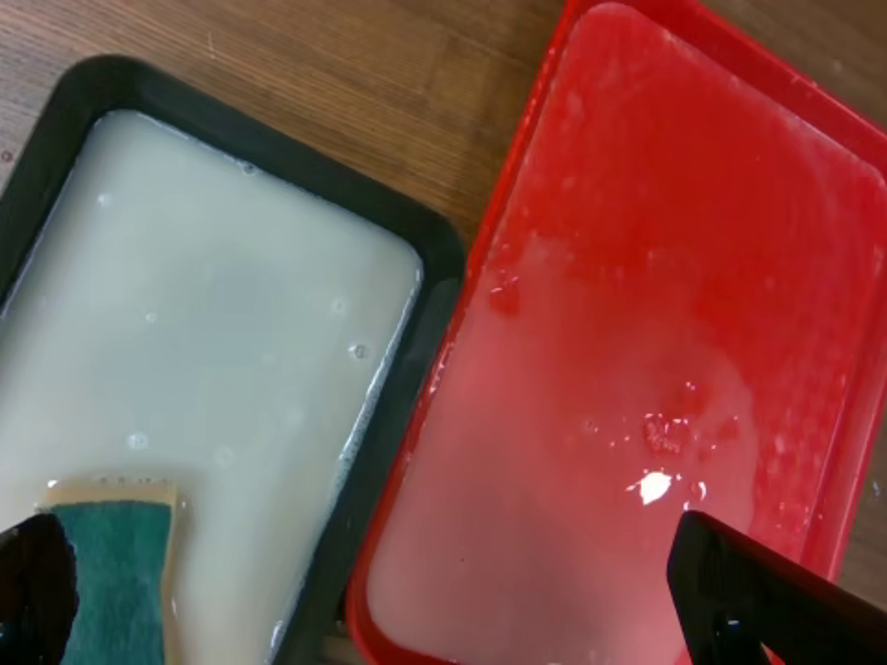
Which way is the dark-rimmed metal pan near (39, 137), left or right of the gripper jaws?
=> Left.
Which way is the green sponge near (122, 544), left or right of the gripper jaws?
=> Left.
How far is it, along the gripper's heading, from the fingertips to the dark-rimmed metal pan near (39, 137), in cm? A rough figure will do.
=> 18 centimeters.
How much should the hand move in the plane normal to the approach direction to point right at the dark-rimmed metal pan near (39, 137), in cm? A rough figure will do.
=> Left by 14 centimeters, then up by 4 centimeters.
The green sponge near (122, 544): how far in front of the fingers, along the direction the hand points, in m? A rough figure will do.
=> 0.12 meters.
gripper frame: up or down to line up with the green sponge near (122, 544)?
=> Down.
